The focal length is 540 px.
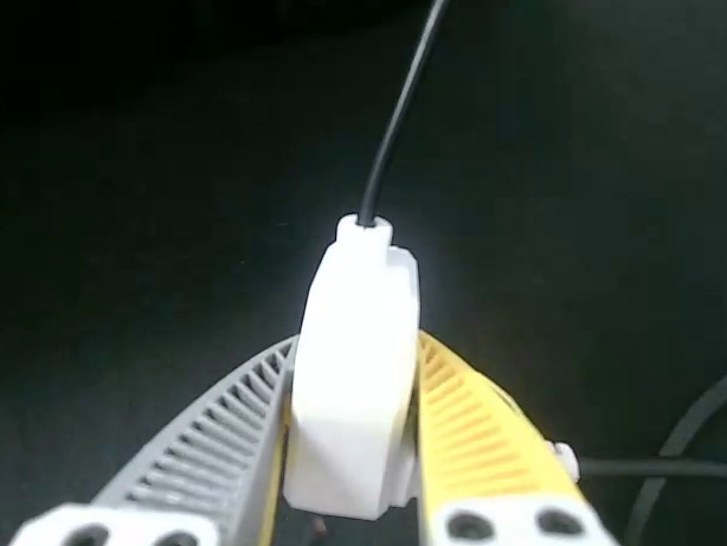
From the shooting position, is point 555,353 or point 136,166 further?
point 136,166

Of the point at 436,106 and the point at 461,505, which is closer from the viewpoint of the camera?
the point at 461,505

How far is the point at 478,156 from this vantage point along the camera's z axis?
210 mm

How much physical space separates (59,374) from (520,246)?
0.171 meters

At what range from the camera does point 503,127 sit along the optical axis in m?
0.214

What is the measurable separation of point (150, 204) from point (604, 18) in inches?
8.08

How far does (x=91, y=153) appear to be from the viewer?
0.747 ft

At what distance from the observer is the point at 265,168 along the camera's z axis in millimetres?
217

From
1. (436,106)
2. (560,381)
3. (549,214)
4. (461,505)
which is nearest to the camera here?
(461,505)

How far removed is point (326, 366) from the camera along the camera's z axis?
10.5 centimetres

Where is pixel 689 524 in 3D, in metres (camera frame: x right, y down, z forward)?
(0.094, 0.072, 0.158)

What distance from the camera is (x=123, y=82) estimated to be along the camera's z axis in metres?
0.237

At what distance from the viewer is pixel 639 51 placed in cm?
22.2

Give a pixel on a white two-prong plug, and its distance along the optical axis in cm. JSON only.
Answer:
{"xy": [353, 367], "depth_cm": 10.4}

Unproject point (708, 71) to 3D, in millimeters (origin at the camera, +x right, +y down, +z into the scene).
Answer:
(137, -80, 216)

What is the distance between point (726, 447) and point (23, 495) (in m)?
0.223

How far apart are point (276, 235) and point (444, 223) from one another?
64mm

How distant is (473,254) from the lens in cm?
19.5
